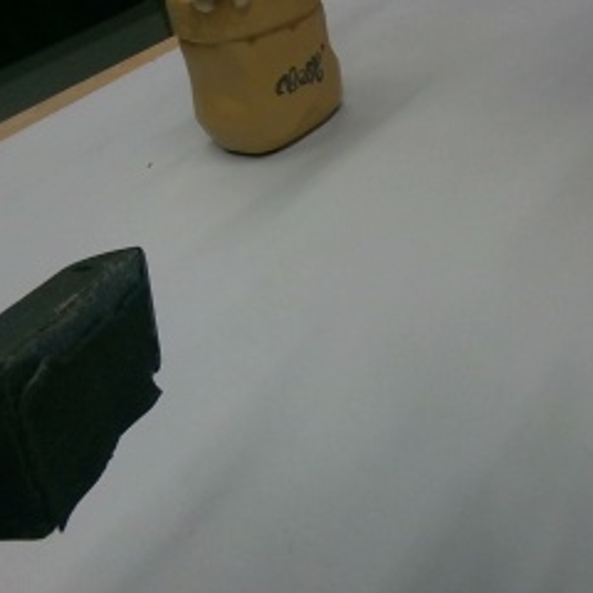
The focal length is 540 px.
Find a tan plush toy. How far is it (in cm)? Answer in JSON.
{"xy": [253, 43], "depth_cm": 25.1}
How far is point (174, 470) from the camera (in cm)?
15.9
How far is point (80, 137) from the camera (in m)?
0.356
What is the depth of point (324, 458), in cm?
15.4
